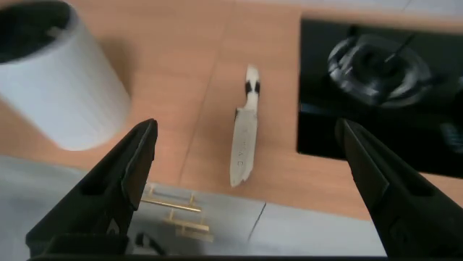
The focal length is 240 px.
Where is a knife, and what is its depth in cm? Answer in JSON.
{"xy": [244, 134], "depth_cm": 41.7}
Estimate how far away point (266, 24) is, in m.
0.585
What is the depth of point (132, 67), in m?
0.517
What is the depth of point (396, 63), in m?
0.510
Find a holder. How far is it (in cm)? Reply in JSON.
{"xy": [61, 80], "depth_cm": 31.3}
